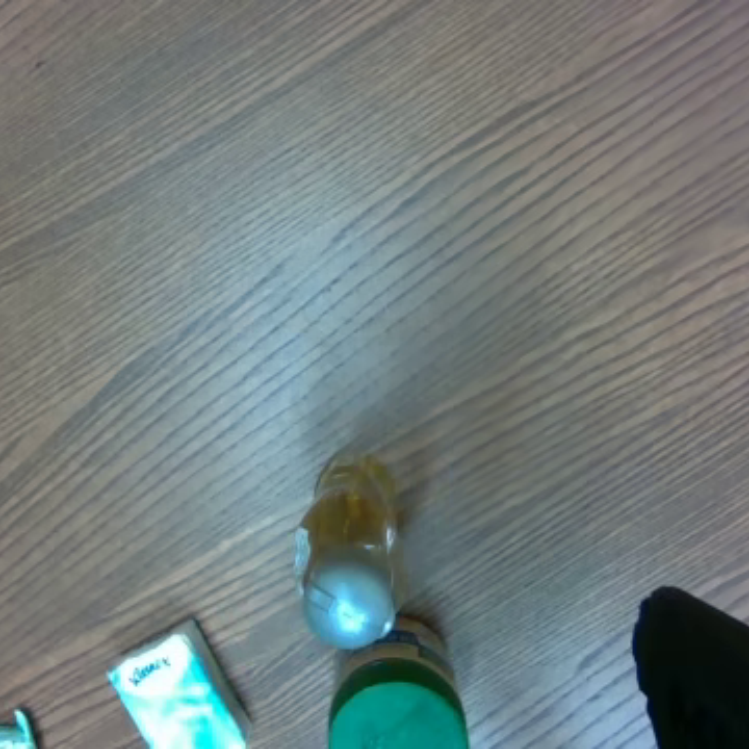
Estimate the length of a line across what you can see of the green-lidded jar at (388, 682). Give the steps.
Physical size: about 5.6 cm
Endpoints: (338, 682), (454, 682)
Size in the image = 454 - 338 = 116 px
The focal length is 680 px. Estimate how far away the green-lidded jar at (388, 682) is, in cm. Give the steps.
Depth = focal length * physical size / size in the image = 680 * 5.6 / 116 = 32.8 cm
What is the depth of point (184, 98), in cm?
39.5
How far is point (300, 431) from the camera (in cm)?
39.4
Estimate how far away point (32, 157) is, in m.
0.403
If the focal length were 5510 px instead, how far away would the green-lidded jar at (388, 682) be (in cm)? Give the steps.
Depth = focal length * physical size / size in the image = 5510 * 5.6 / 116 = 266.0 cm
